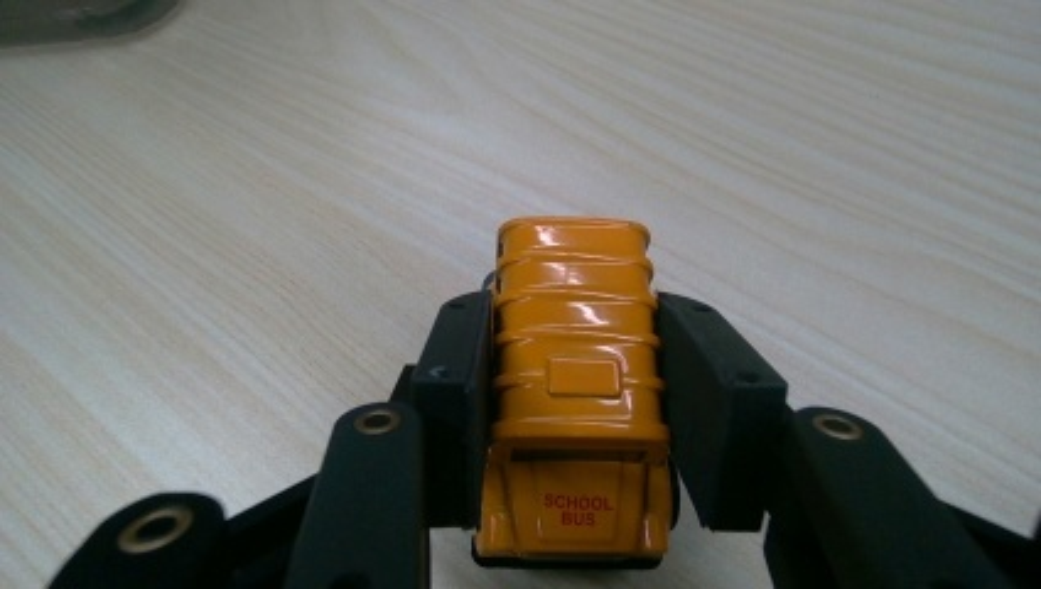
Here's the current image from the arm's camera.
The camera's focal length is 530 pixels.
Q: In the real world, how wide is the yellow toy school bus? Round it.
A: 3 centimetres.
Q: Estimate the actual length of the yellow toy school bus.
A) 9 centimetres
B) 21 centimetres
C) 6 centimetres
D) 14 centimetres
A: C)
